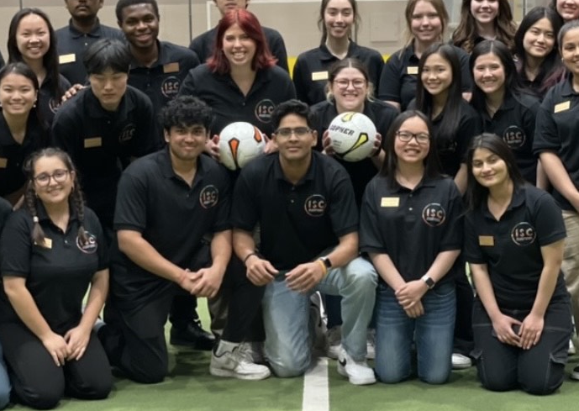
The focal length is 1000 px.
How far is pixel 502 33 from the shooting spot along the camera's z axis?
6.54 m

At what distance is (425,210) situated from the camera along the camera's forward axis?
569 centimetres

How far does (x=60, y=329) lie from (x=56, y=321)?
0.06 metres

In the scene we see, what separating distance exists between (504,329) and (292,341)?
48.8 inches

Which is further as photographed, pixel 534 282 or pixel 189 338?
pixel 189 338

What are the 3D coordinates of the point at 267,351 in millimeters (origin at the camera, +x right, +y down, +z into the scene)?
(-129, 867, 5963)

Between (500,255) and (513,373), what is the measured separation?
25.4 inches

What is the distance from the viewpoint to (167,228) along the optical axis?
19.1 ft

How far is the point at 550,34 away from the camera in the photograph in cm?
597

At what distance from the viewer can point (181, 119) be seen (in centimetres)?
561

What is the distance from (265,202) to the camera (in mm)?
5888

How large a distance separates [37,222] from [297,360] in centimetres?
170

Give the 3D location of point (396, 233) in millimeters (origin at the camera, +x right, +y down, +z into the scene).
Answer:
(613, 159, 5727)

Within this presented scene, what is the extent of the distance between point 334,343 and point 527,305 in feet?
4.32

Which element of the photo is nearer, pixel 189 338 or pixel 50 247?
pixel 50 247

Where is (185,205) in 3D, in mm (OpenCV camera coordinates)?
(-606, -1, 5812)

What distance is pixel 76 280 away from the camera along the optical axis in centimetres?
552

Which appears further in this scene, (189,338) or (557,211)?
(189,338)

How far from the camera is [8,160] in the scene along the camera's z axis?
19.1 ft

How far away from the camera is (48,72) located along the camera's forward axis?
6008mm

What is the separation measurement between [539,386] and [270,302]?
1.61m
